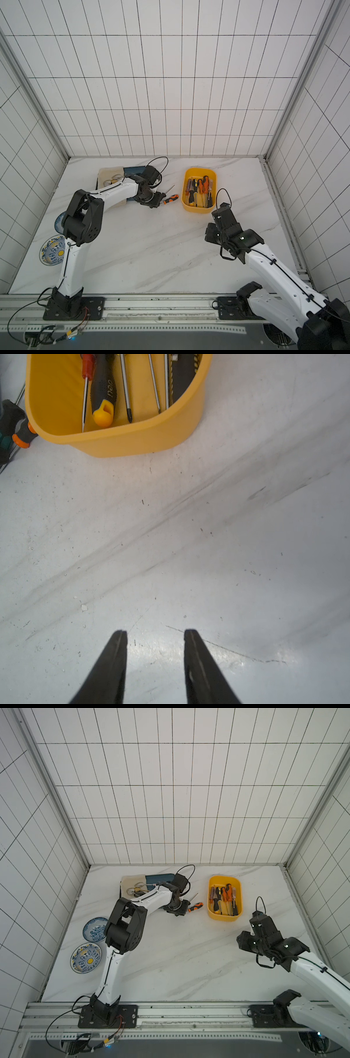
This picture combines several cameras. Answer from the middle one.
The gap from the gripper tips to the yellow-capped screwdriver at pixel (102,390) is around 21 centimetres.
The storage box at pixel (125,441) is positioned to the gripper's left.
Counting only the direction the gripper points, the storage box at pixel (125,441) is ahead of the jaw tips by 11 centimetres.
